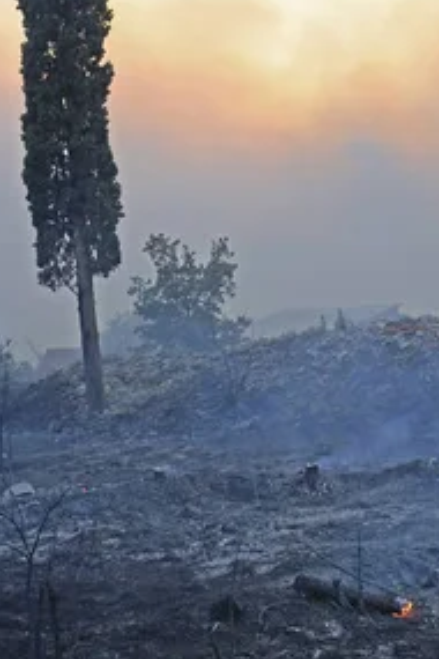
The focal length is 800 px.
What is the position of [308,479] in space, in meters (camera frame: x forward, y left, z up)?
(16.84, -1.87, -3.06)

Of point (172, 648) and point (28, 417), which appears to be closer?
point (172, 648)

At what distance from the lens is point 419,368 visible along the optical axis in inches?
946

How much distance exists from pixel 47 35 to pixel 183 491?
1592 centimetres

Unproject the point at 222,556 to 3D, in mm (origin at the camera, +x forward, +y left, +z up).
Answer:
(12692, -95, -3398)

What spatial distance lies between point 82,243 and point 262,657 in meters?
19.5

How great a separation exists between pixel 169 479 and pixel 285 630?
8068 mm

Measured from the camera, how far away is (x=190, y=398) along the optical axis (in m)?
26.1

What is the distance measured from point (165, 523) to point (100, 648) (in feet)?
18.3

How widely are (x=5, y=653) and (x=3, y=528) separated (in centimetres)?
554

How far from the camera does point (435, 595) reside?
1044 centimetres

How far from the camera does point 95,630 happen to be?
9.82 metres

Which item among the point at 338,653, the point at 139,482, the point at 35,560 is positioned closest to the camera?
the point at 338,653

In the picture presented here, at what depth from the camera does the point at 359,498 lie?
15.9 metres

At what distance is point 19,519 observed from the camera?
15.6m

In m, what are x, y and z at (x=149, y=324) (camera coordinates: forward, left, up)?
(40.93, 3.43, 0.31)

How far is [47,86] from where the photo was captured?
25449mm

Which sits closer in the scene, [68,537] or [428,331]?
[68,537]

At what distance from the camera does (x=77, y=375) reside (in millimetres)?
30222

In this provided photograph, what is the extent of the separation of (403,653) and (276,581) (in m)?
2.63

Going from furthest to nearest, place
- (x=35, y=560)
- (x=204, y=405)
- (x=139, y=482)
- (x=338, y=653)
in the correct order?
1. (x=204, y=405)
2. (x=139, y=482)
3. (x=35, y=560)
4. (x=338, y=653)

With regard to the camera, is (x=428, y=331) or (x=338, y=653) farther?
(x=428, y=331)

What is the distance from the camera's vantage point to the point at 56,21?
2521 cm
